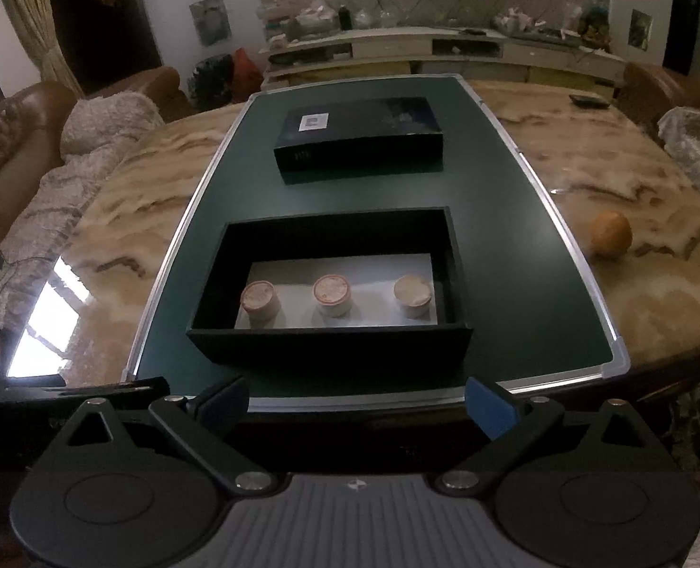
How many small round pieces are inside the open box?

Three.

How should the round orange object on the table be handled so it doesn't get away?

Grip it gently so it doesn't roll.

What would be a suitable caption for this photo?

A gripper faces a green board on a marbled table, with dark boxes set out on it.

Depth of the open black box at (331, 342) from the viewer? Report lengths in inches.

around 12.0 inches

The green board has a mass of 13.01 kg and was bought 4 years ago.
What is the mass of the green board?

The green board has a mass of 13.01 kg.

